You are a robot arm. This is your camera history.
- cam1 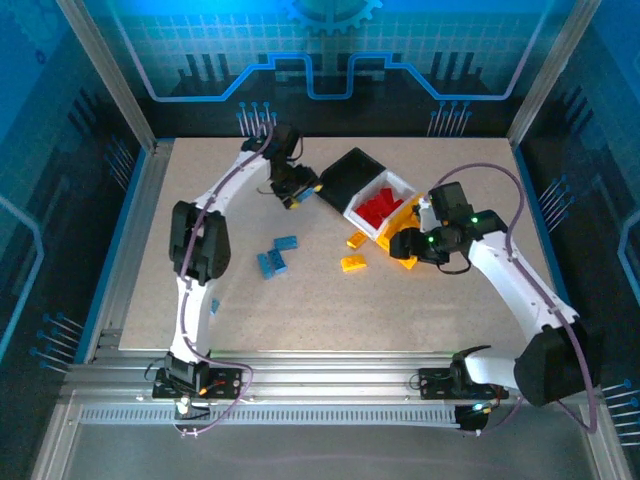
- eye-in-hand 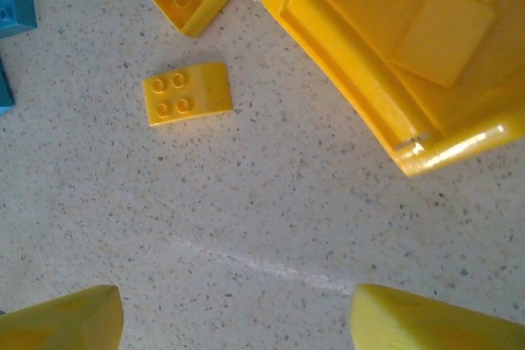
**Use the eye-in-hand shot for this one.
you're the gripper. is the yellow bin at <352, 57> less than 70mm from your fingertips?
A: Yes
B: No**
B

